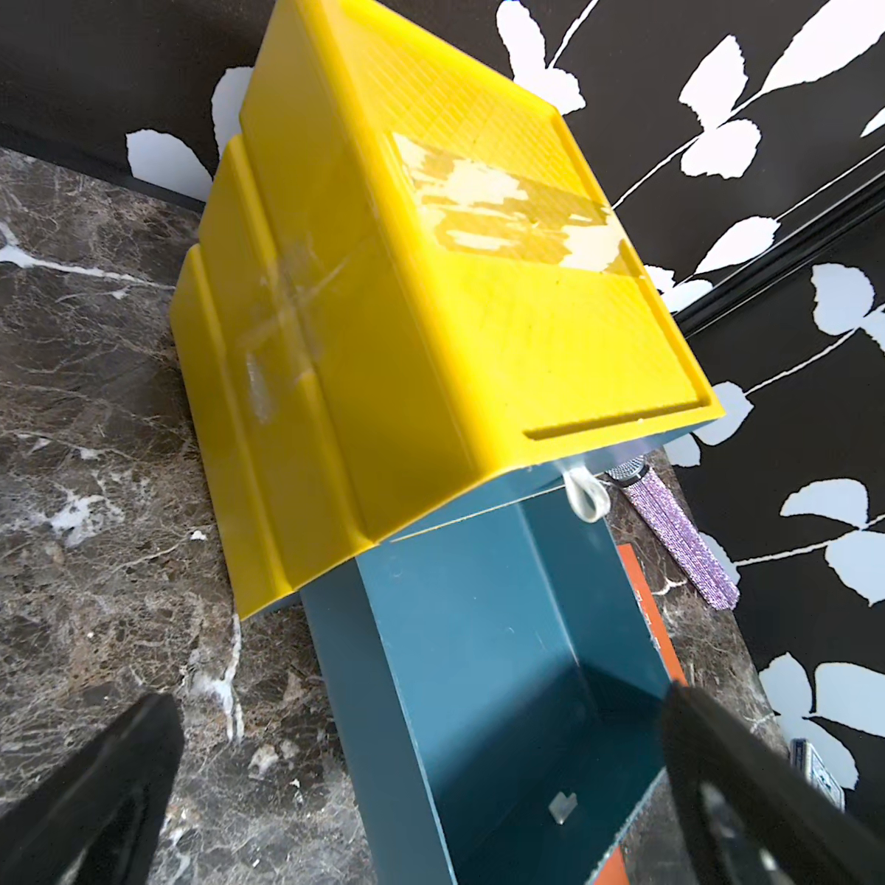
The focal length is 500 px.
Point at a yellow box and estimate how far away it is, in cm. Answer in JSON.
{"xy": [428, 333], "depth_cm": 15.1}
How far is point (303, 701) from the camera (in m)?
0.295
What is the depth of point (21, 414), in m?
0.274
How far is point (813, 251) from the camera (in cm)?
65.1
